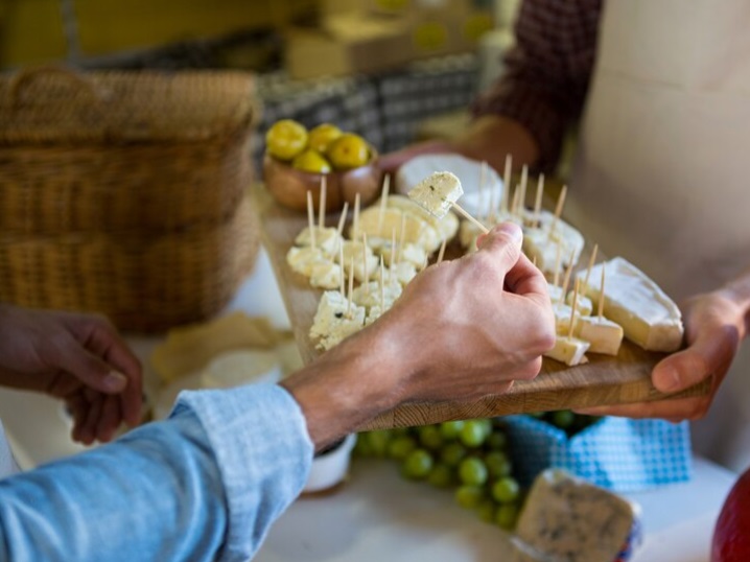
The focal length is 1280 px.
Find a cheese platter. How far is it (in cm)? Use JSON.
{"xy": [519, 399], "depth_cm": 98.9}
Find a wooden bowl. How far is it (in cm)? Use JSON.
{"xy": [336, 184], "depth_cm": 120.8}
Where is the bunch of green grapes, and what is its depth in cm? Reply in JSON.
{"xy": [455, 463], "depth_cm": 116.7}
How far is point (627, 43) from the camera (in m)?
1.304
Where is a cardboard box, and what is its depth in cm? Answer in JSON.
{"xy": [347, 47], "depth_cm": 225.7}
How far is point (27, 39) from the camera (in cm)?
259.4
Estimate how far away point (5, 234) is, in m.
1.268
